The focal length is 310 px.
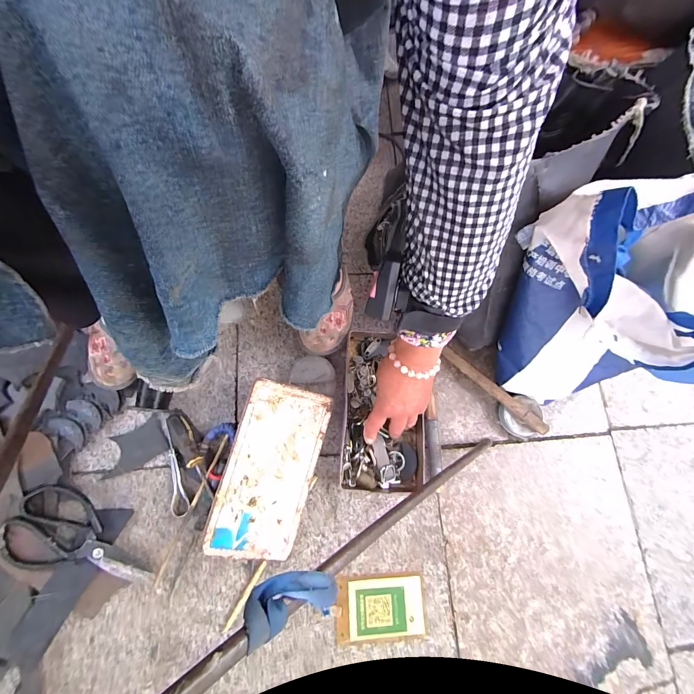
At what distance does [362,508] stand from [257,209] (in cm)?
42.1

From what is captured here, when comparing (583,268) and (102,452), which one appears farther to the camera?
(102,452)

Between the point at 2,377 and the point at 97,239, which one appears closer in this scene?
the point at 97,239

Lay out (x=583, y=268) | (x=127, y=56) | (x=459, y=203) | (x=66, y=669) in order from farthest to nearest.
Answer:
(x=66, y=669) → (x=583, y=268) → (x=459, y=203) → (x=127, y=56)

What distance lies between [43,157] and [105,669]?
1.860ft

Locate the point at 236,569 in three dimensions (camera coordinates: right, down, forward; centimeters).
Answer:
(-14.9, 29.8, 42.2)

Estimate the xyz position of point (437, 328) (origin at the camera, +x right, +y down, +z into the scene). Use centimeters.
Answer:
(8.6, -1.8, 29.9)

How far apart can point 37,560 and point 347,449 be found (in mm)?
413

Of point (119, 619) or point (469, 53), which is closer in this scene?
point (469, 53)

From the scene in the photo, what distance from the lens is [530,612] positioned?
1.378 feet

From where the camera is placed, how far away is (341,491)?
17.79 inches

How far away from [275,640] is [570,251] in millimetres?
569

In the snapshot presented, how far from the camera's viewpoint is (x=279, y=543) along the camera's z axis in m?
0.419

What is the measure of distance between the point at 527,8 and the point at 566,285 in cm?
27.4

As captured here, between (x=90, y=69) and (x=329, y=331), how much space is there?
0.387 meters

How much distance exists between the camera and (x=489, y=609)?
419 mm

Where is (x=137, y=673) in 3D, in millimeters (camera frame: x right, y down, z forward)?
(-257, 401, 386)

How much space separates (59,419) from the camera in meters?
0.435

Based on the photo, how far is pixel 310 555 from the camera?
0.432 meters

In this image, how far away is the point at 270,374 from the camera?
49.2 centimetres

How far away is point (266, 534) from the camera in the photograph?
41.5 cm

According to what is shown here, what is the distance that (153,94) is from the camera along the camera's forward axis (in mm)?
105

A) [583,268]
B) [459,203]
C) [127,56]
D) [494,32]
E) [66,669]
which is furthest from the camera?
[66,669]
